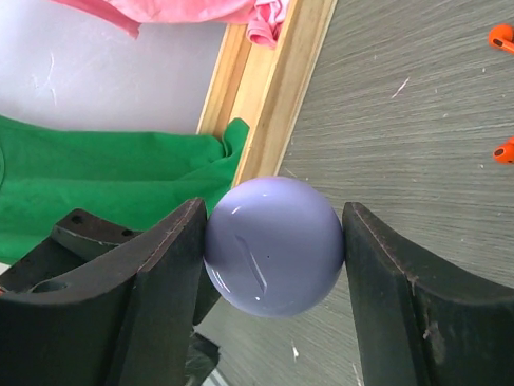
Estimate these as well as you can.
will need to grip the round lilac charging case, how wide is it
1.9 in
